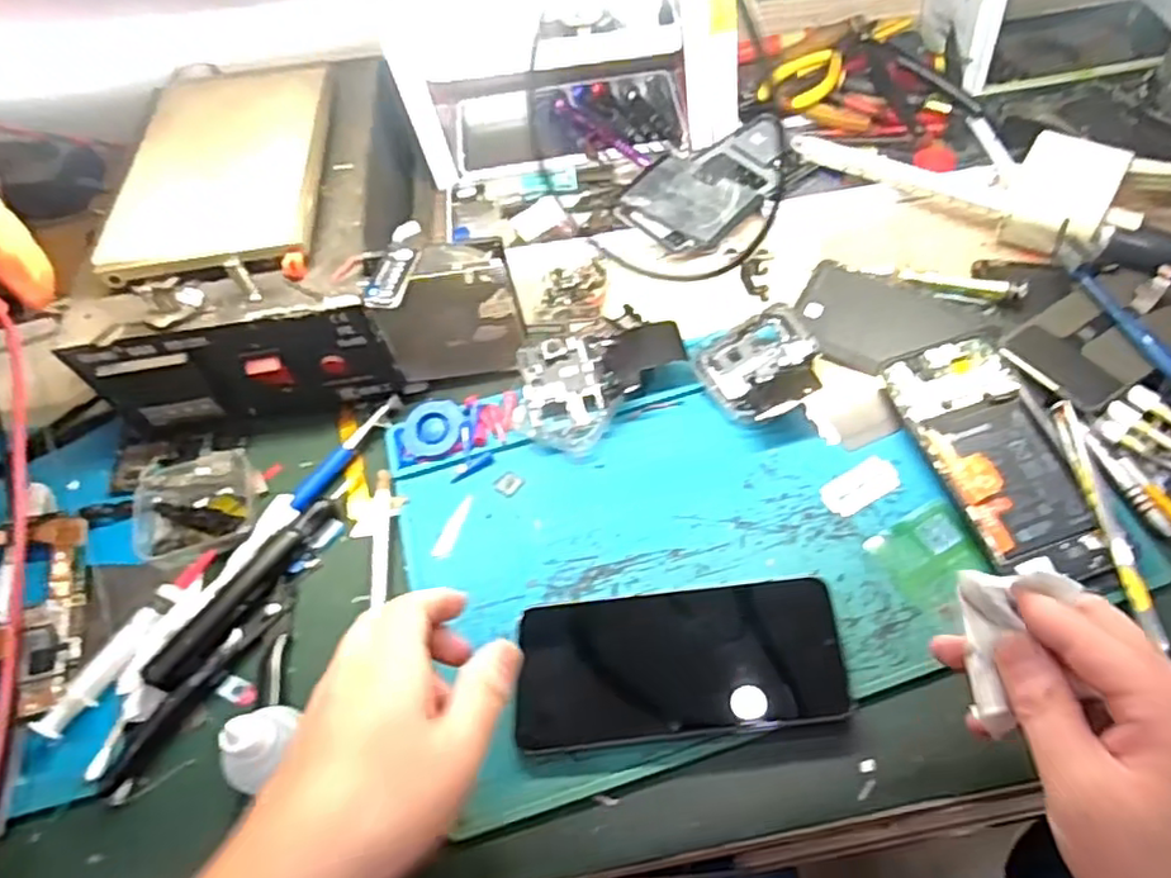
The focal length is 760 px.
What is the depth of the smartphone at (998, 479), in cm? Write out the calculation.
Edges: (945, 343), (1098, 590)
True size parallel to the image plane: about 16.2 cm
Apparent size = sqrt((1098 - 945)^2 + (590 - 343)^2) = 291 px
Depth = focal length * true size / apparent size = 760 * 16.2 / 291 = 42.3 cm
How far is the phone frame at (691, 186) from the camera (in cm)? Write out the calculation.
Edges: (641, 232), (780, 124)
True size parallel to the image plane: about 13.2 cm
Apparent size = sqrt((780 - 641)^2 + (232 - 124)^2) = 176 px
Depth = focal length * true size / apparent size = 760 * 13.2 / 176 = 57.0 cm
